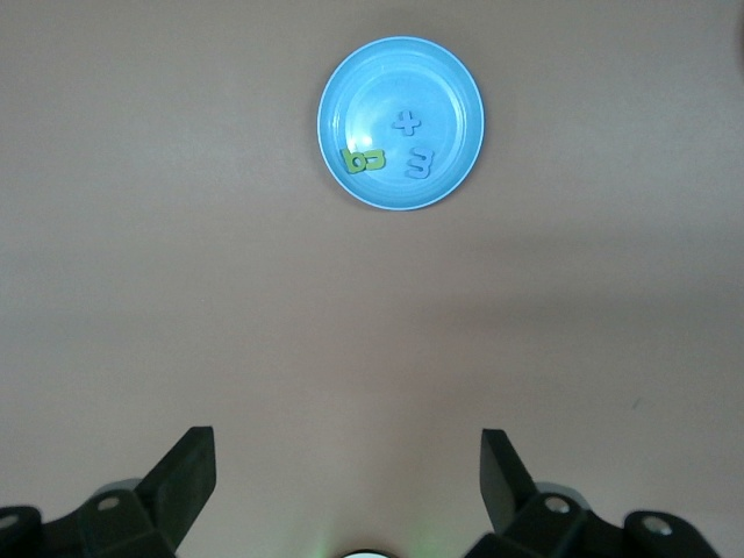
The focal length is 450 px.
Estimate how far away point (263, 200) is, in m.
0.584
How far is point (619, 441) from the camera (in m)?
0.633
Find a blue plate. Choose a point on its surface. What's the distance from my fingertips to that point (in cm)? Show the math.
Where the fingertips would meet: pixel (347, 454), depth ≈ 16.4 cm
Blue plate: pixel (401, 105), depth ≈ 55.0 cm
Ahead = object depth - fingertip depth = 55.0 - 16.4 = 38.6 cm
Right of the fingertips ≈ 4.2 cm
Down from the fingertips ≈ -28.1 cm
Straight-line distance = sqrt(ahead^2 + right^2 + down^2) = sqrt(38.6^2 + 4.2^2 + (-28.1)^2) = 47.9 cm
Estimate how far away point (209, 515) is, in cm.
68.0
